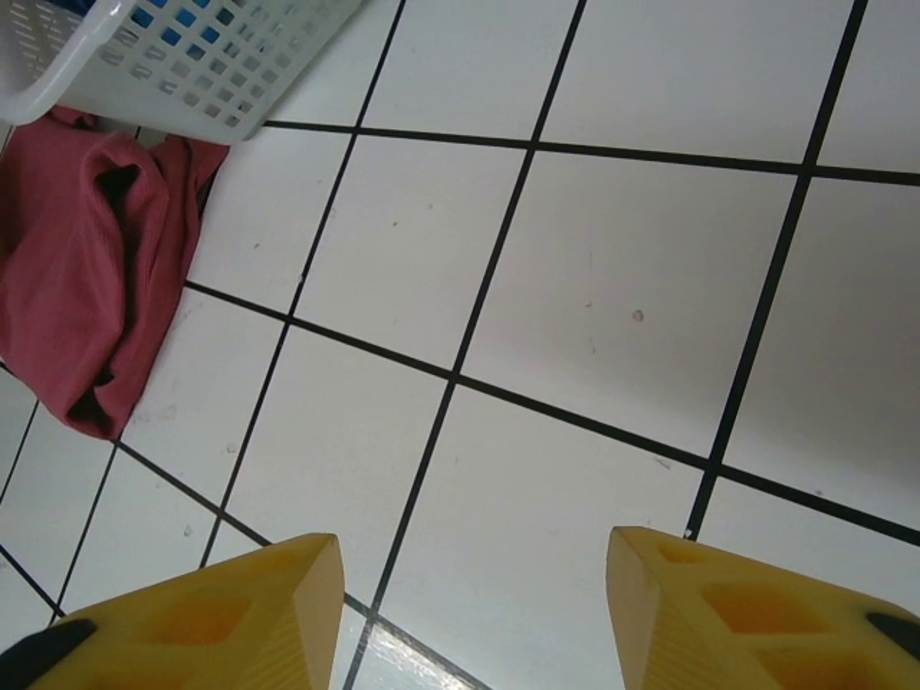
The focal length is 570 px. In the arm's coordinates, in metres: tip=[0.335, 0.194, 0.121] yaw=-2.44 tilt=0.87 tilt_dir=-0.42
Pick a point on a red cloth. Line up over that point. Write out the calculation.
Red cloth: pixel (101, 212)
Going straight down, the gripper lands at: (623, 539)
Error right in the image ≈ -0.236 m
Error up in the image ≈ 0.159 m
Image right, in the arm's axes = (cos(yaw), sin(yaw)) = (cos(-2.44), sin(-2.44)) = (-0.764, -0.645)
Image up, in the arm's axes = (-sin(yaw), cos(yaw)) = (0.645, -0.764)
Move = error right × image right + error up × image up = -0.236 × (-0.764, -0.645) + 0.159 × (0.645, -0.764) = (0.283, 0.031) m
Target = tip + move = (0.335, 0.194) + (0.283, 0.031) = (0.618, 0.225) m
Distance to move = √(0.283² + 0.031²) = 0.285 m
Lined up to begin with (within 0.02 m)? 0.285 ≥ 0.02, so no
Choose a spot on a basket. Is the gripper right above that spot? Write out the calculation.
Basket: pixel (190, 68)
Going straight down, the gripper lands at: (623, 539)
Error right in the image ≈ -0.158 m
Error up in the image ≈ 0.202 m
Image right, in the arm's axes = (cos(yaw), sin(yaw)) = (cos(-2.44), sin(-2.44)) = (-0.764, -0.645)
Image up, in the arm's axes = (-sin(yaw), cos(yaw)) = (0.645, -0.764)
Move = error right × image right + error up × image up = -0.158 × (-0.764, -0.645) + 0.202 × (0.645, -0.764) = (0.251, -0.052) m
Target = tip + move = (0.335, 0.194) + (0.251, -0.052) = (0.586, 0.142) m
Distance to move = √(0.251² + (-0.052)²) = 0.256 m
Lined up (within 0.02 m)? 0.256 ≥ 0.02, so no
